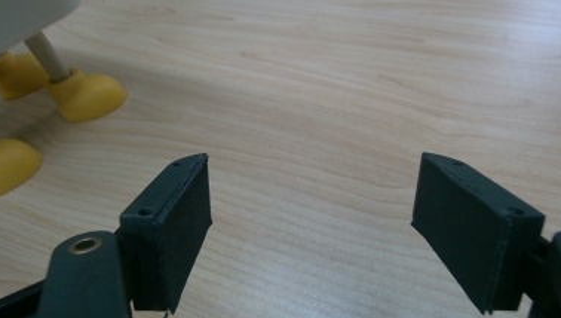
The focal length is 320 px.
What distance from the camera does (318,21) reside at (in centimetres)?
29.6

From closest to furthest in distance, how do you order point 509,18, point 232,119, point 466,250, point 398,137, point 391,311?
point 466,250
point 391,311
point 398,137
point 232,119
point 509,18

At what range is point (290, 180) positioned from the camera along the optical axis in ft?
0.610

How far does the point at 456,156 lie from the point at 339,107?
0.258 ft

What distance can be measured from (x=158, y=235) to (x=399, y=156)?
0.156m

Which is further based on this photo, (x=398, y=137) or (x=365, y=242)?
(x=398, y=137)

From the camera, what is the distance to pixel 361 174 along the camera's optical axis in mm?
184

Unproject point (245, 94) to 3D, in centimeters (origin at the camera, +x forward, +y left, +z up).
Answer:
(23.8, 2.6, 4.8)

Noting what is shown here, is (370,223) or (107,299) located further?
(370,223)

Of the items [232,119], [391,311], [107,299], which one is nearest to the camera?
[107,299]

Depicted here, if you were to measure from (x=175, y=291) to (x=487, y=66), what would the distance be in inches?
10.19

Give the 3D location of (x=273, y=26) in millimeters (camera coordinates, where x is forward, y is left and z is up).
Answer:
(298, 6, 124)

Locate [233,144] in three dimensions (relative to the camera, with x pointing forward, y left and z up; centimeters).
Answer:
(20.7, 3.0, 0.9)

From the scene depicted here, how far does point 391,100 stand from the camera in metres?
0.220

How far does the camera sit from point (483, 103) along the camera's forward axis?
0.687 feet

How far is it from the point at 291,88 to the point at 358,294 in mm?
149

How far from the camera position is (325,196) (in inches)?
6.95

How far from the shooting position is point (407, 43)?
0.855 ft

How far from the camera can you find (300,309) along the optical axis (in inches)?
5.61

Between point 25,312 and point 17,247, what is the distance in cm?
15.1

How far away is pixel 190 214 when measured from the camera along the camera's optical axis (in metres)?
0.083

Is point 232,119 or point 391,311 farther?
point 232,119

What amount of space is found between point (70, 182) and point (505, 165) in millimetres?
257
